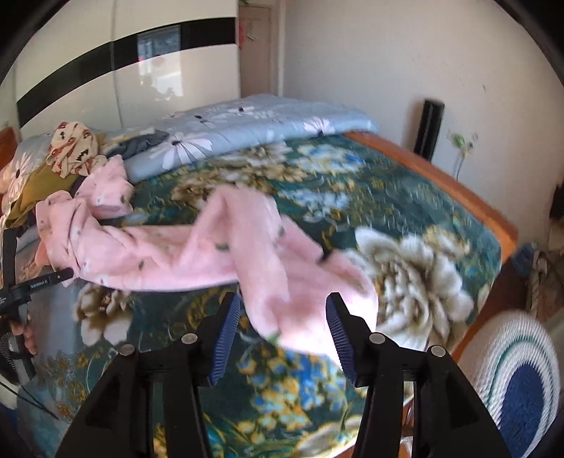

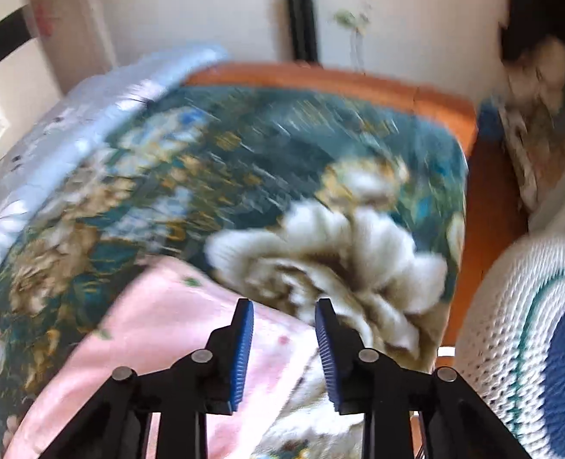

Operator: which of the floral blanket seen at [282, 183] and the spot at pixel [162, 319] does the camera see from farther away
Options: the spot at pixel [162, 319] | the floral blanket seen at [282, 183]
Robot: the floral blanket seen at [282, 183]
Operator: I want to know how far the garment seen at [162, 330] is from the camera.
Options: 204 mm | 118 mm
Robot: 204 mm
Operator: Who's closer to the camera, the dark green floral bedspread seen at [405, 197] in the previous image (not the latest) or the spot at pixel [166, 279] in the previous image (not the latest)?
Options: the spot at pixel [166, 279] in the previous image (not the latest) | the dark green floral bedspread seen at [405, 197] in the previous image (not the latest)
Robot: the spot at pixel [166, 279] in the previous image (not the latest)
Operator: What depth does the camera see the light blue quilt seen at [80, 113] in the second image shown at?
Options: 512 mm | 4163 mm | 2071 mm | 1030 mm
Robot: 512 mm
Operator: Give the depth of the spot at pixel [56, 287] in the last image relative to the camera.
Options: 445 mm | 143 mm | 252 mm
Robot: 252 mm
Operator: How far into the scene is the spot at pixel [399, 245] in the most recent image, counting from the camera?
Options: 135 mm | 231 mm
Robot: 231 mm
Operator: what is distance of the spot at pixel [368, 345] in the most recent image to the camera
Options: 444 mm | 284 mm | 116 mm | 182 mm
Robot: 182 mm
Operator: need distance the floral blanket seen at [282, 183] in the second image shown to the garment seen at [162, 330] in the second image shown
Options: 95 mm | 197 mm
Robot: 197 mm
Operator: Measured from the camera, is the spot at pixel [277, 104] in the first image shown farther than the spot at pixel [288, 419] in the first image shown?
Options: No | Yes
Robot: Yes
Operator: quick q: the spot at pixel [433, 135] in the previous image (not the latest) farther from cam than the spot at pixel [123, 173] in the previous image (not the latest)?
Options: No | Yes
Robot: Yes
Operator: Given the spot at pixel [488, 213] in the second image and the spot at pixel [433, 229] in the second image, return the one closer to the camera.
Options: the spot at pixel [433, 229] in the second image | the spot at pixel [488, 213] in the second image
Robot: the spot at pixel [433, 229] in the second image
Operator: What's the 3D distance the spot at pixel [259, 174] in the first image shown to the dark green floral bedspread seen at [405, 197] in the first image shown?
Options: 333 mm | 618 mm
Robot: 333 mm
